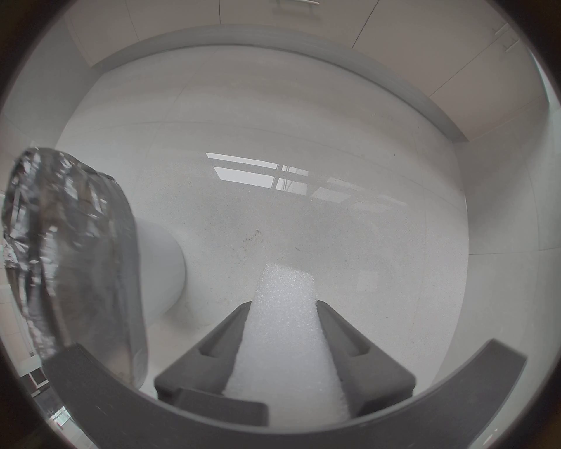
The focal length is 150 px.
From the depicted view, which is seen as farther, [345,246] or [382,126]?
[382,126]

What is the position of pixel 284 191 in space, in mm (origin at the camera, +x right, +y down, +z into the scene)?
(9, -67, 301)

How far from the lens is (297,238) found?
29.4cm

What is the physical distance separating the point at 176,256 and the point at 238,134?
279mm

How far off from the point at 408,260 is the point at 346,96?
534mm

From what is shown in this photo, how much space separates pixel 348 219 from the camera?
316 mm

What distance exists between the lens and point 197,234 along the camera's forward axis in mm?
266

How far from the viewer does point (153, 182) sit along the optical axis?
0.261 metres

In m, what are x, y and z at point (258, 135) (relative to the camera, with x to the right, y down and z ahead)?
(-0.048, -0.200, 0.309)

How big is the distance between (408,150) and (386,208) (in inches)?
10.98

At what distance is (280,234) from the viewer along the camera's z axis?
0.951 ft

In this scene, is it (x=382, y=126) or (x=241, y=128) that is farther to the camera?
(x=382, y=126)

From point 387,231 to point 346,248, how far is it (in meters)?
0.133

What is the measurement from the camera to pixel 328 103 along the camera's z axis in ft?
1.170

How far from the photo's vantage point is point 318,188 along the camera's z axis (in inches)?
12.36

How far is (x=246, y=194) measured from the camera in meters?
0.289

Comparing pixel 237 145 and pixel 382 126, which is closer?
pixel 237 145

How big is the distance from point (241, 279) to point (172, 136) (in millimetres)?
358

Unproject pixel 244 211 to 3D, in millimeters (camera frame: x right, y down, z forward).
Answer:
(-68, -24, 285)

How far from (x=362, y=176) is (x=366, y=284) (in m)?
0.259

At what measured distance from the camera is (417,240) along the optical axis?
0.347 m
